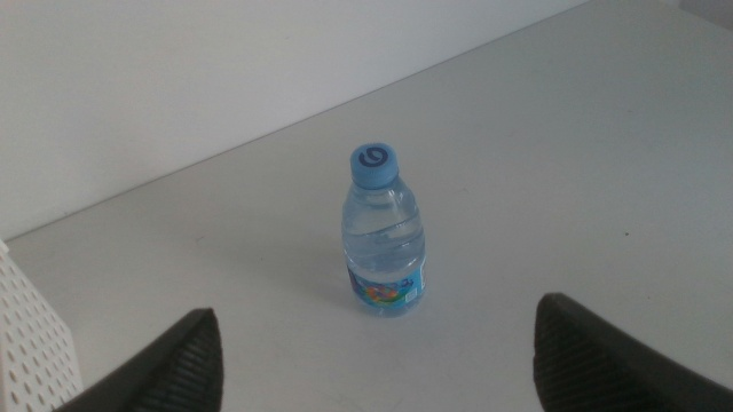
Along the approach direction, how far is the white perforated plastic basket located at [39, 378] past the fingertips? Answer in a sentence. The forward offset of the white perforated plastic basket located at [39, 378] from the gripper's fingertips along the gripper's pointing direction is 194 mm.
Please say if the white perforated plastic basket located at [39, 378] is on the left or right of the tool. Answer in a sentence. In this image, the white perforated plastic basket located at [39, 378] sits on the gripper's left.
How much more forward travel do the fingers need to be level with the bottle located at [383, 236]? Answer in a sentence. Along the gripper's pointing direction, the bottle located at [383, 236] lies ahead of the fingertips by 237 mm.
